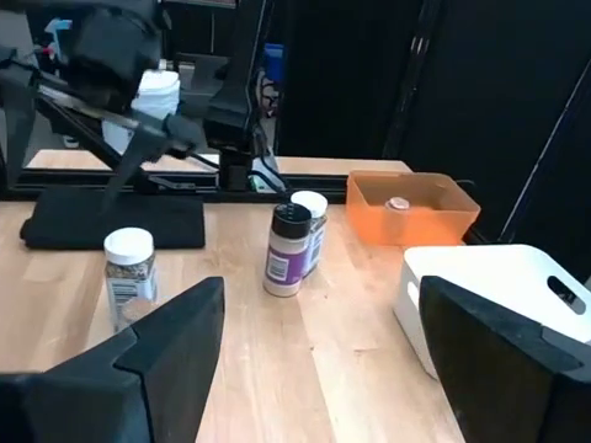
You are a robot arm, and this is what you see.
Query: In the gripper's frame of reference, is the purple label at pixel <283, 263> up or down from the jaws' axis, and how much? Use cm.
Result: 15.4 cm down.
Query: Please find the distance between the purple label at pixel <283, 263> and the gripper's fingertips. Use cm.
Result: 36.1 cm.
